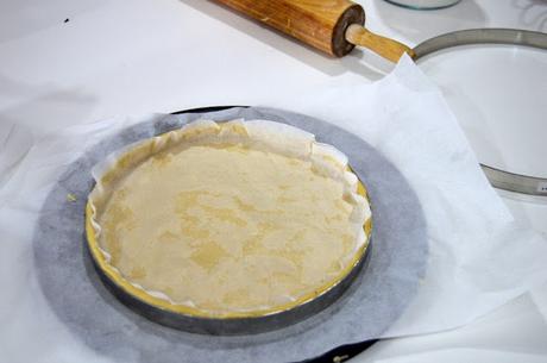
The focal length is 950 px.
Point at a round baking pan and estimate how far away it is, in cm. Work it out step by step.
Location: (233, 319)
Endpoints: (107, 286), (343, 293)
Size in the image = sqrt((343 - 107)^2 + (293 - 286)^2) = 236 px
Actual size ≈ 18.8 cm
Depth = focal length * actual size / size in the image = 950 * 18.8 / 236 = 75.7 cm
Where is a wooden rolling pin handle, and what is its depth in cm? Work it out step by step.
Location: (377, 43)
Endpoints: (346, 30), (413, 57)
Size in the image = sqrt((413 - 346)^2 + (57 - 30)^2) = 72 px
Actual size ≈ 8.1 cm
Depth = focal length * actual size / size in the image = 950 * 8.1 / 72 = 106.9 cm
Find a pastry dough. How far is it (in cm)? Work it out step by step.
Location: (228, 218)
Endpoints: (88, 218), (369, 218)
Size in the image = 369 - 88 = 281 px
Actual size ≈ 25.2 cm
Depth = focal length * actual size / size in the image = 950 * 25.2 / 281 = 85.2 cm
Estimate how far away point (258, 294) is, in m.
0.783
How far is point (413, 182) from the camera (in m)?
0.902
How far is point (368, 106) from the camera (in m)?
0.982
